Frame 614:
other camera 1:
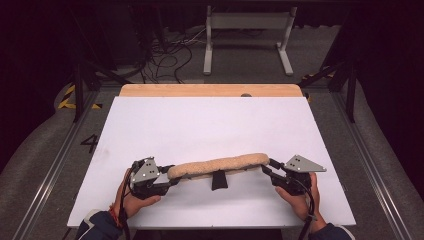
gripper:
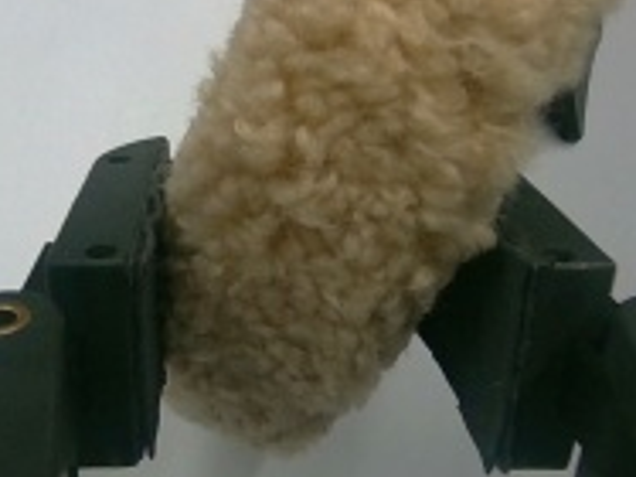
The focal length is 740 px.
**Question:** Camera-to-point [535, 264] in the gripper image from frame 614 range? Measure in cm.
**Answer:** 8.4

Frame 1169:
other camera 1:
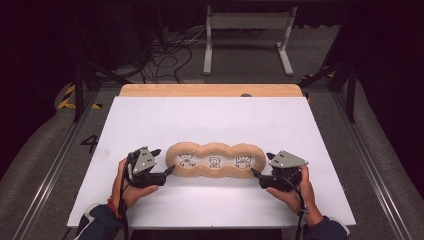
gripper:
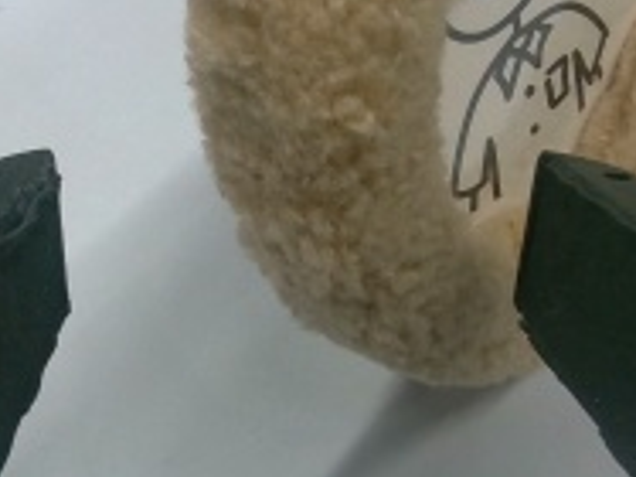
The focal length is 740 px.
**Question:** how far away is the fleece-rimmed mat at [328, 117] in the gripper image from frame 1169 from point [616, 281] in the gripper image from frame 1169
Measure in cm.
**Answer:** 4.1

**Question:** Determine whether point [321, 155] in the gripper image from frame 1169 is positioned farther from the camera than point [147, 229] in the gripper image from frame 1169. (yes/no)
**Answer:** No

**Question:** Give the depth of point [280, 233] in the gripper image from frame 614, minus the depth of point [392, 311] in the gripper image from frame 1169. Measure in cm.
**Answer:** -2.6

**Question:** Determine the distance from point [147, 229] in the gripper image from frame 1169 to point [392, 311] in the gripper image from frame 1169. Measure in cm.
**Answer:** 9.3

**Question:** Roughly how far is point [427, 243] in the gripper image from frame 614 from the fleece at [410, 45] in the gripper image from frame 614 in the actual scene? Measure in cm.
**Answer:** 2.3

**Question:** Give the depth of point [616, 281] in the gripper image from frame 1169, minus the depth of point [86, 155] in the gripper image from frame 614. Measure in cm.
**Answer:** -10.7

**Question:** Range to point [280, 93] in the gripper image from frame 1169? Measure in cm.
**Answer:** 9.9

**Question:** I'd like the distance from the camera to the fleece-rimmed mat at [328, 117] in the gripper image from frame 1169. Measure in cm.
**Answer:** 9.9

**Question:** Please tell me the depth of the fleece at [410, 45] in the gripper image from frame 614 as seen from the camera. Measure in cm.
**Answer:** 7.9

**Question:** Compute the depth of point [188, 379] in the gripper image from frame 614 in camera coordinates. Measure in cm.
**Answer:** 9.9

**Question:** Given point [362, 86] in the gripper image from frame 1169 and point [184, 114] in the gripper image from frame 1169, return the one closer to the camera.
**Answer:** point [362, 86] in the gripper image from frame 1169

